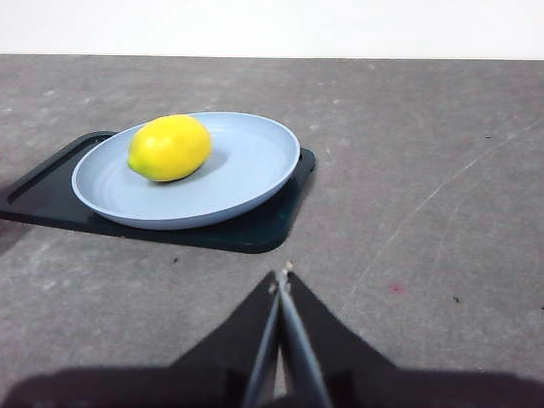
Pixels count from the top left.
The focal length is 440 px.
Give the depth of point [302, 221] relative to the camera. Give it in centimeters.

~36.5 cm

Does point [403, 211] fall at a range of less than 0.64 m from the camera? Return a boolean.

True

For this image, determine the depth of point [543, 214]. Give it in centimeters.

~35.2 cm

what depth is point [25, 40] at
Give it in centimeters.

~84.7 cm

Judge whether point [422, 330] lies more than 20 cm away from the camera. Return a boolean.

True

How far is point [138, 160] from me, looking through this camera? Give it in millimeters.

~378 mm

